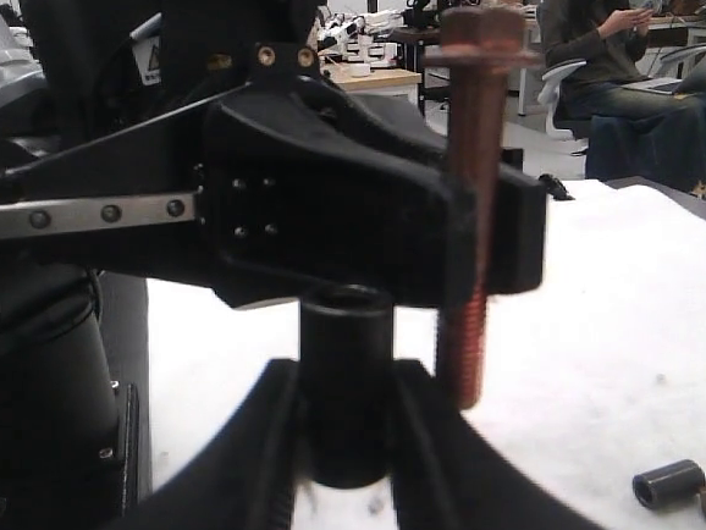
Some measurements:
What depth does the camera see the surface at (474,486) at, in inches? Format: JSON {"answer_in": 3.0}
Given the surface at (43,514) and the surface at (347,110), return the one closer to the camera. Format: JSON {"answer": "surface at (347,110)"}
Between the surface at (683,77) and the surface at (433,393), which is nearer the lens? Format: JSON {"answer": "surface at (433,393)"}
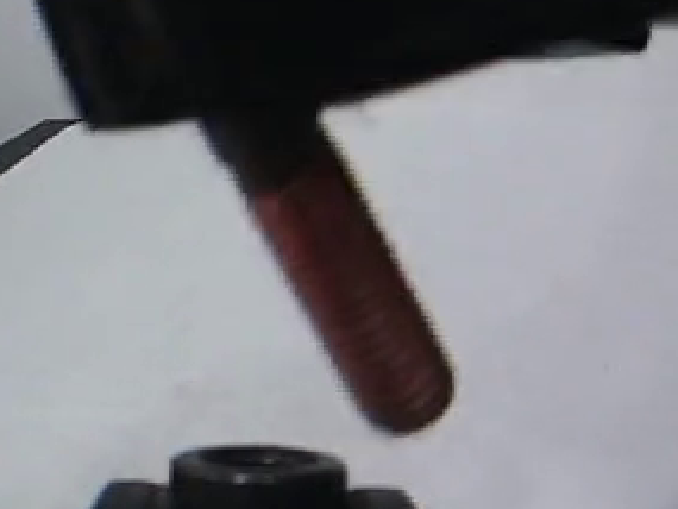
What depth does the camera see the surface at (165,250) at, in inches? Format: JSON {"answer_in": 24.7}
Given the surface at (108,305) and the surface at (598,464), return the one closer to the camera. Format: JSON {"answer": "surface at (598,464)"}
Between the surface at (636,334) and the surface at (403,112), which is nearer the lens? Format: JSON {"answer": "surface at (636,334)"}
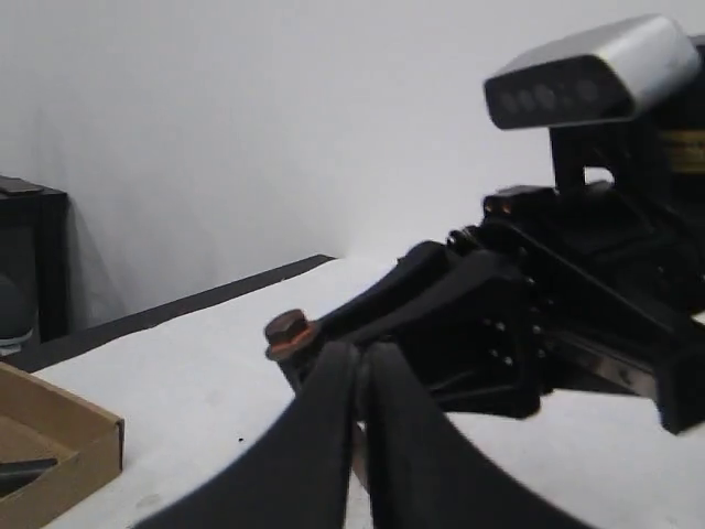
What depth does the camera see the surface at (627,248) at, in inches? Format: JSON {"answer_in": 7.3}
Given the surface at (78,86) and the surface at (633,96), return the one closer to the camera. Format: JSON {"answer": "surface at (633,96)"}
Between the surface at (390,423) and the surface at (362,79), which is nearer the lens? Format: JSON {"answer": "surface at (390,423)"}
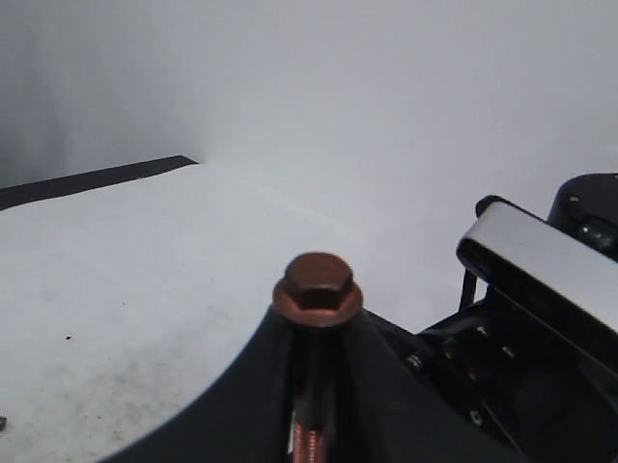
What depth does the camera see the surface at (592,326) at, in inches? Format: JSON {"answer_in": 6.0}
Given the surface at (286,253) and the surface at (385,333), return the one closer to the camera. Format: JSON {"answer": "surface at (385,333)"}
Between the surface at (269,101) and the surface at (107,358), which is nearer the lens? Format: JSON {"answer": "surface at (107,358)"}
